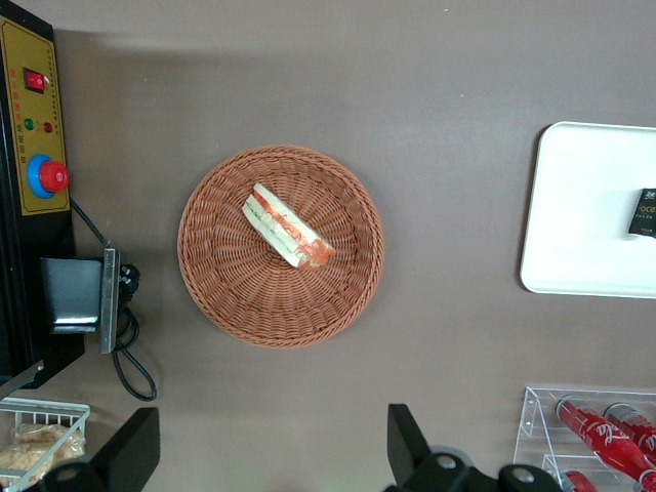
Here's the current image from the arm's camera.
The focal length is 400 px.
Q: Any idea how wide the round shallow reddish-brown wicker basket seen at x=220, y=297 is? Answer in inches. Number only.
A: 11.7
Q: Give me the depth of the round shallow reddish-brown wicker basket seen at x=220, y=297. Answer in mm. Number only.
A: 601
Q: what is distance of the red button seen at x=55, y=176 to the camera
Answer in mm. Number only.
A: 538
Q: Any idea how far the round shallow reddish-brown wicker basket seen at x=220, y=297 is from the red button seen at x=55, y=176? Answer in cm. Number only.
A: 27.8
